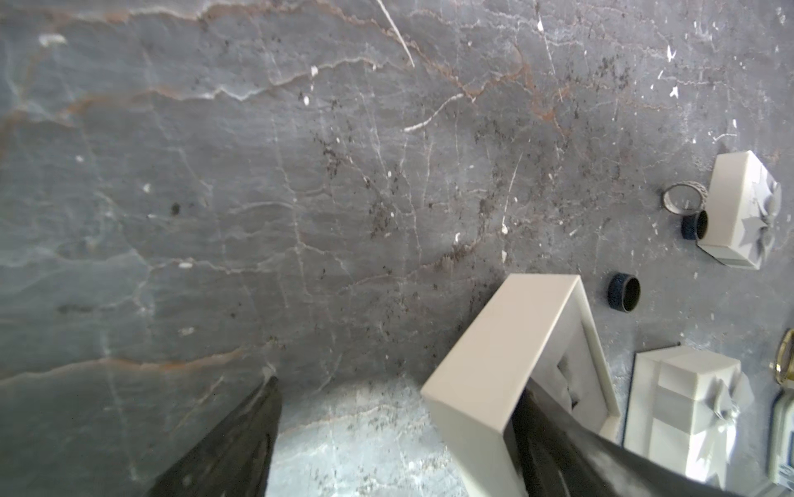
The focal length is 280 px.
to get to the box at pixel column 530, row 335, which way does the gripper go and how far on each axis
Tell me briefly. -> Roughly 46 millimeters to the right, 17 millimeters up and 8 millimeters forward.
